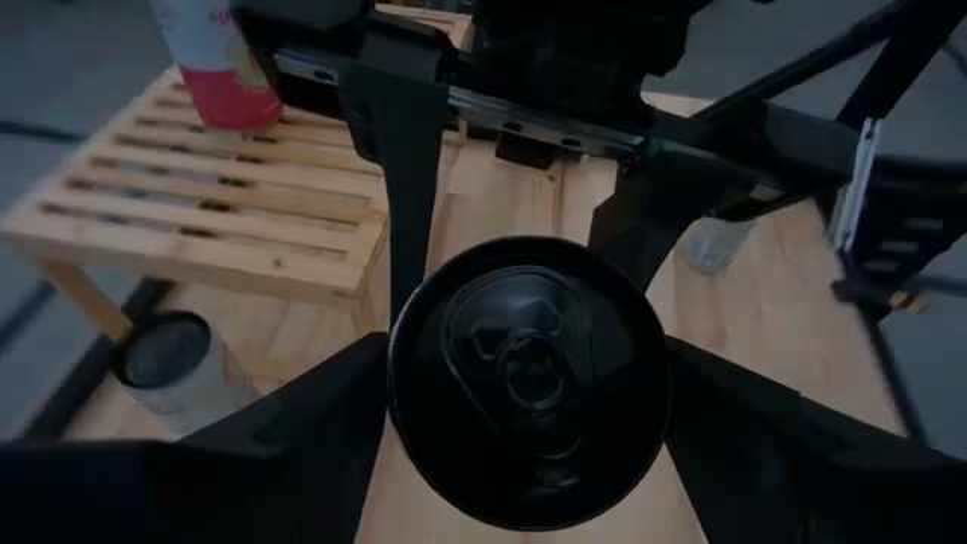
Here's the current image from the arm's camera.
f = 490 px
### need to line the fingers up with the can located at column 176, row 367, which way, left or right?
left

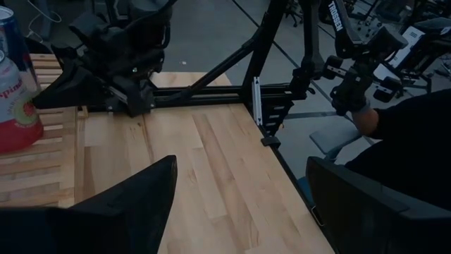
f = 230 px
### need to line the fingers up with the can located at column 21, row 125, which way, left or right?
left

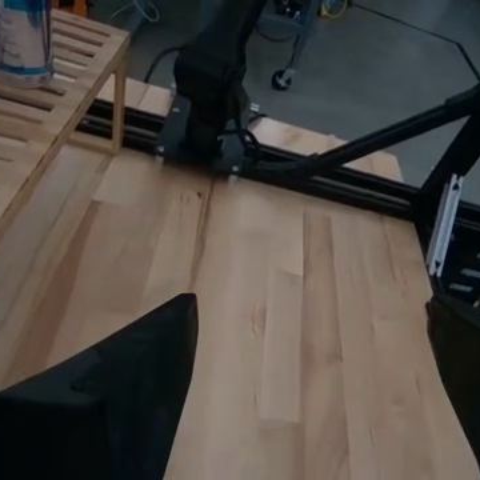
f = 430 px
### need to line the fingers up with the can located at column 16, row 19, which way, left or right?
left

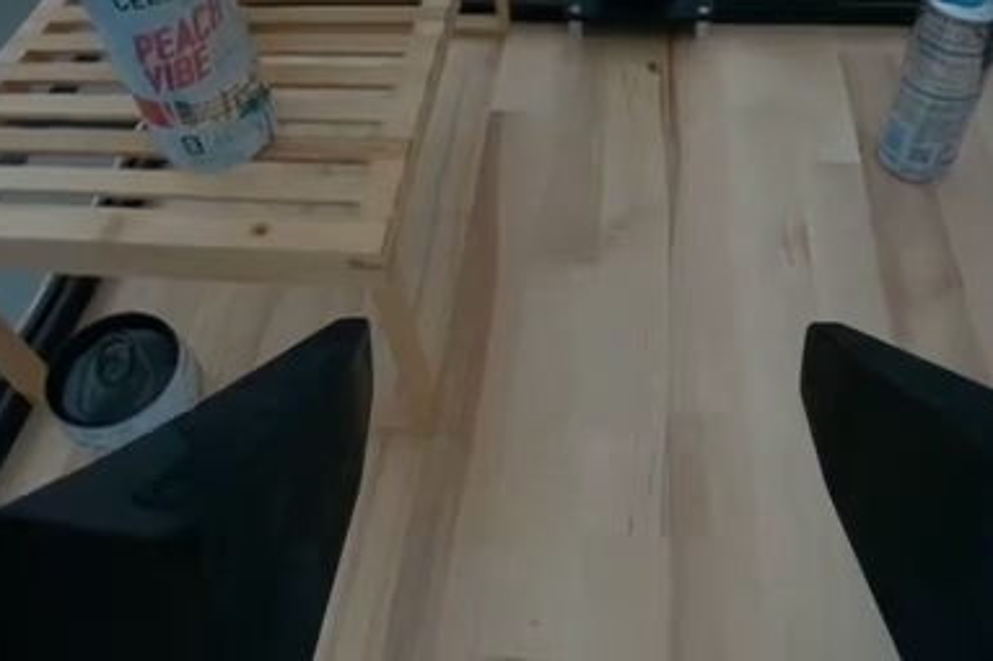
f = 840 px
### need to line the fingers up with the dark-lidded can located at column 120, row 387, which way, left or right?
left

